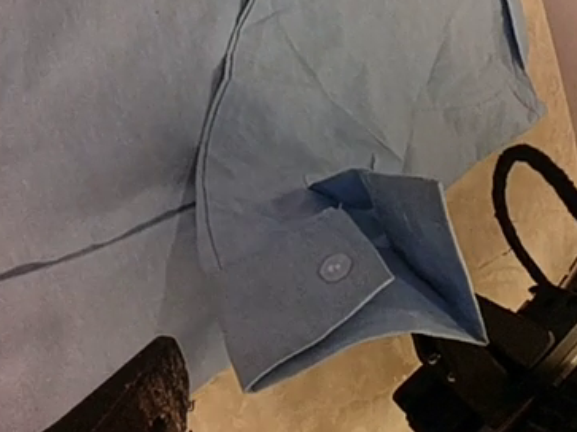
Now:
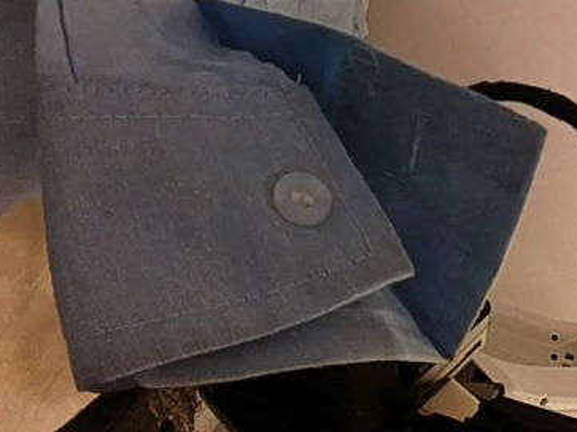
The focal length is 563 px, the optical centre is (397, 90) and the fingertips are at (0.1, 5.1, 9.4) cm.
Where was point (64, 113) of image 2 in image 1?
[219, 286]
